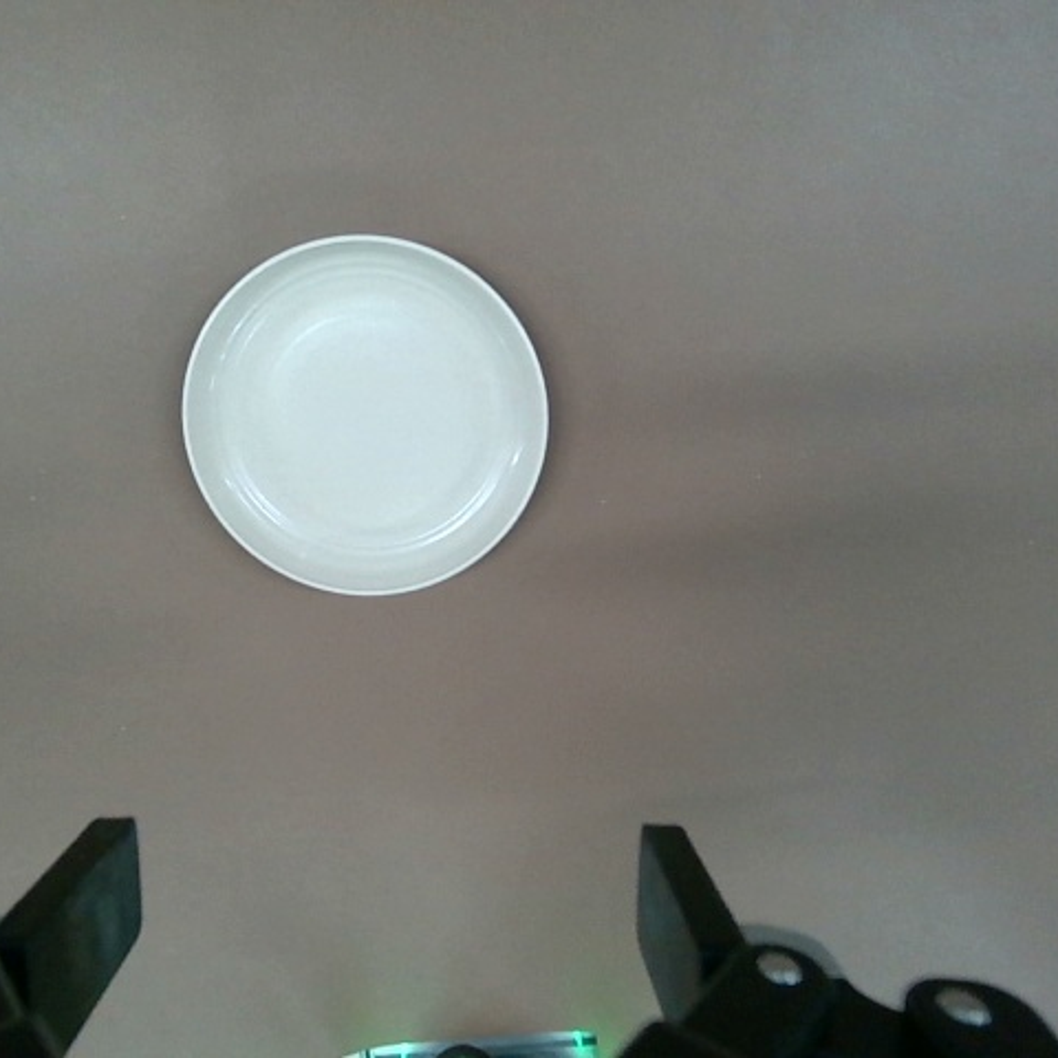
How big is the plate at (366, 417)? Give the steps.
Physical size ~ 19.8 cm
Opposite edges: (184, 415), (547, 415)
Apparent size = 547 - 184 = 363 px
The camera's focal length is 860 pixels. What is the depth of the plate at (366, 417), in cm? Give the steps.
Distance = focal length * physical size / apparent size = 860 * 19.8 / 363 = 46.9 cm
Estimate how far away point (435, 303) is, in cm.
46.0
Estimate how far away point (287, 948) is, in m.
0.609
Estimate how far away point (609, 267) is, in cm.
46.2
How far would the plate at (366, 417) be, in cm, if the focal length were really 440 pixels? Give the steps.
Distance = focal length * physical size / apparent size = 440 * 19.8 / 363 = 24.0 cm
